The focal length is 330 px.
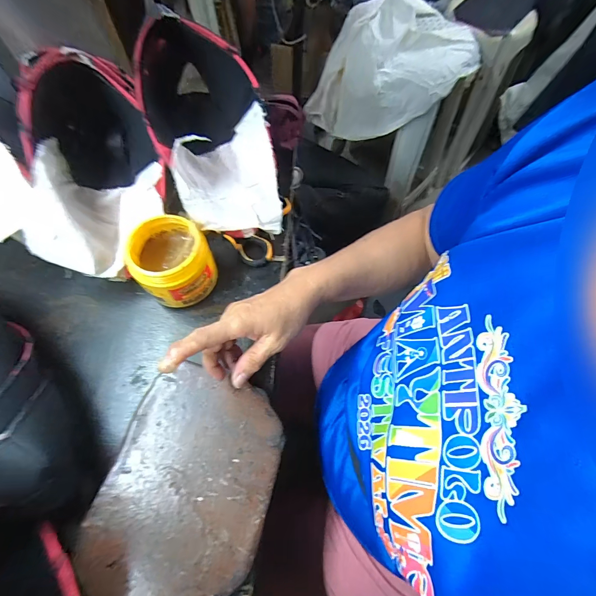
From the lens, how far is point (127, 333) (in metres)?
0.432

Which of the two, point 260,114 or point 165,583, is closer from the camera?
point 165,583

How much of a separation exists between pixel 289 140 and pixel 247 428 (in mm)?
451

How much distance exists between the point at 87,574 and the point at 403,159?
1.213 metres

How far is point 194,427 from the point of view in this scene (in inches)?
14.23

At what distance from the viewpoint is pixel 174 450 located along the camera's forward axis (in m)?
0.350

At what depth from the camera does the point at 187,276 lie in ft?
1.275

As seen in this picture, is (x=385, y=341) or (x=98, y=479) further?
(x=98, y=479)

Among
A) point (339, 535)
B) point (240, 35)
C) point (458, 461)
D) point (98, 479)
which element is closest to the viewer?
point (458, 461)

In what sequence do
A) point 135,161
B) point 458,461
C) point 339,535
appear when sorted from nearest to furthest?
point 458,461
point 339,535
point 135,161

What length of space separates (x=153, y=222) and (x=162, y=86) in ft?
0.658

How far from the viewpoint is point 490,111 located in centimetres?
126.5

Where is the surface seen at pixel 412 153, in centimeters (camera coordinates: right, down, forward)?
(37.1, -46.8, 110.6)

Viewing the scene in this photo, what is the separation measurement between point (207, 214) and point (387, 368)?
0.918 ft

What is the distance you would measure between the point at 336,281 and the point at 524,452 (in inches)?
8.94

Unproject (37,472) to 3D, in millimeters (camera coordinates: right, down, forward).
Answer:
(-229, 153, 278)

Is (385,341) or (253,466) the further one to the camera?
(253,466)

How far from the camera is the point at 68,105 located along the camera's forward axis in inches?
19.47

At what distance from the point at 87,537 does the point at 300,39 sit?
148.6cm

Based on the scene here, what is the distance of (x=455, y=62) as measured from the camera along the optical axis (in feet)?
2.926

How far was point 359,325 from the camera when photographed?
1.766ft

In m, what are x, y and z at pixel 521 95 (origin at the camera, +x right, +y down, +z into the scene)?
(0.799, -0.720, 1.230)

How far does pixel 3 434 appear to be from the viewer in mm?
279
